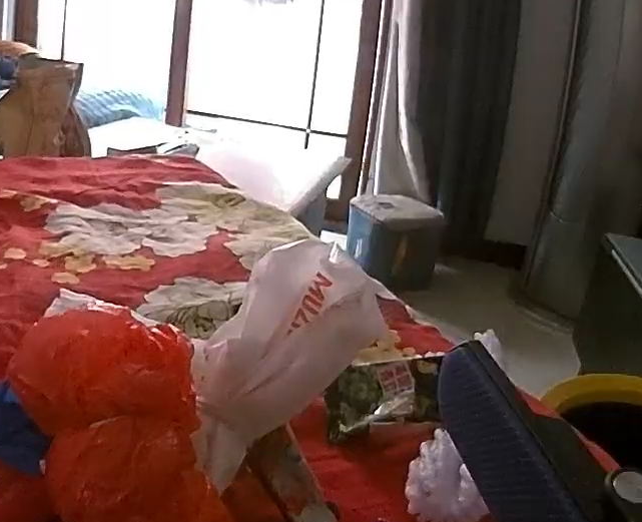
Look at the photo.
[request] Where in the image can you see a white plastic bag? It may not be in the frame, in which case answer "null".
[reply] (277, 343)
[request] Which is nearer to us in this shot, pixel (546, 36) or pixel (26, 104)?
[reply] pixel (26, 104)
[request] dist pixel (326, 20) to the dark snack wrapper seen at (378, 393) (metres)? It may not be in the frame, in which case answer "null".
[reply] 2.28 m
